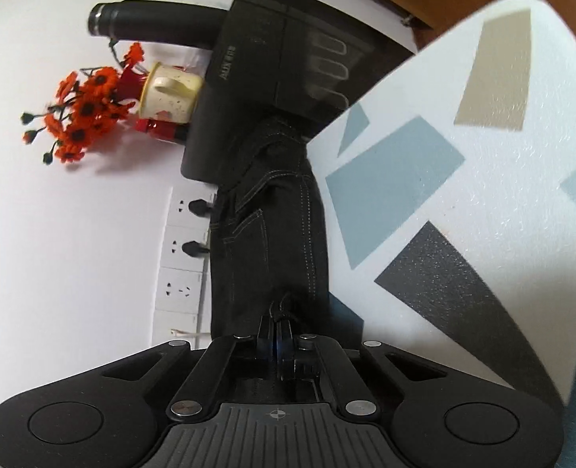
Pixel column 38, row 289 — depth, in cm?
40.8 cm.
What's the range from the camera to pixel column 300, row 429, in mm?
49 mm.
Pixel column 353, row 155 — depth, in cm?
23.4 cm.
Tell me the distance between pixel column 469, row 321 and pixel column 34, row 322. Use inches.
25.7 in.
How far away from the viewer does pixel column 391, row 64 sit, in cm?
39.6 cm.
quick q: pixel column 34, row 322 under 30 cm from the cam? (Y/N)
N.
